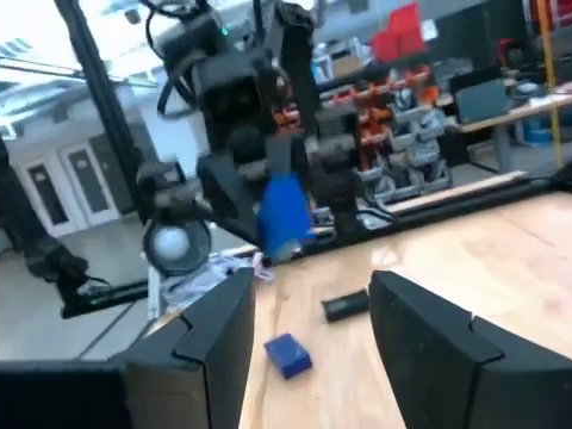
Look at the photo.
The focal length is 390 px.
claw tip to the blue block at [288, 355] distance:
339 mm.
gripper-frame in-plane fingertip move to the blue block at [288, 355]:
Right 7 mm; down 236 mm.
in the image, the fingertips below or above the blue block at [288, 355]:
Above.
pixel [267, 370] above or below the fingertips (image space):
Below.
